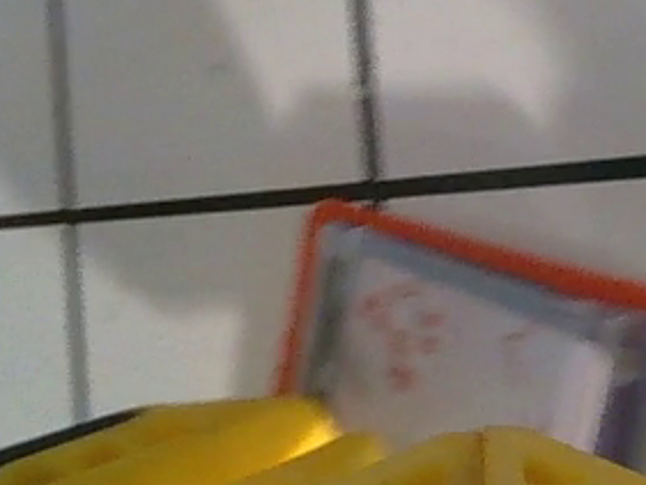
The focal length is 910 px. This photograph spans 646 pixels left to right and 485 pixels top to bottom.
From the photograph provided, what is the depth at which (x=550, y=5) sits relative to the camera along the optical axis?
6.22 inches

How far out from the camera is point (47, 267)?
0.846 ft

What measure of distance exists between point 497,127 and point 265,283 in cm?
6.8

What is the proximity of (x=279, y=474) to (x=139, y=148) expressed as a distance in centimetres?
10.5

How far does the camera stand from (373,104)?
7.28 inches

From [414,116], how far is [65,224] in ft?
0.374

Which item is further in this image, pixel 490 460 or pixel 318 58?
pixel 318 58

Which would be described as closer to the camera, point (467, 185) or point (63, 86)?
point (467, 185)

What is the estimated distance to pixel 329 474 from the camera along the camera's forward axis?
152 millimetres

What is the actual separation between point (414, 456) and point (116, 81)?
0.565ft

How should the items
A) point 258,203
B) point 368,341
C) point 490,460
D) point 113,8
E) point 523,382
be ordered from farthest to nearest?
point 113,8
point 258,203
point 368,341
point 523,382
point 490,460

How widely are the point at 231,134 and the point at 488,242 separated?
70 millimetres

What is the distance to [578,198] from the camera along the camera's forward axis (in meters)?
0.158

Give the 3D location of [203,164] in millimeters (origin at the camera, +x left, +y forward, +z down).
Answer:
(27, 218, -19)

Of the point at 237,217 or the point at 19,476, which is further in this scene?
the point at 237,217

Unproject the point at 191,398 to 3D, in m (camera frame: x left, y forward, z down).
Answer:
(0.030, 0.226, 0.036)

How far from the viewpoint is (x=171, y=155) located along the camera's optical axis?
0.736 feet

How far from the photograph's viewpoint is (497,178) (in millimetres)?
168

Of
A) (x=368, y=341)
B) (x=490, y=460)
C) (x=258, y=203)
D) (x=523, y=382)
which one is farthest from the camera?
(x=258, y=203)

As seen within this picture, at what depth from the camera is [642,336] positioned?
149 millimetres

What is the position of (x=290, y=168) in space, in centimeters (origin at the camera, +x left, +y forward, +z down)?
(0.7, 20.1, -1.6)

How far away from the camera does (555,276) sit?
0.161m

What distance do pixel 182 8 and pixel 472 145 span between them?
0.282 ft
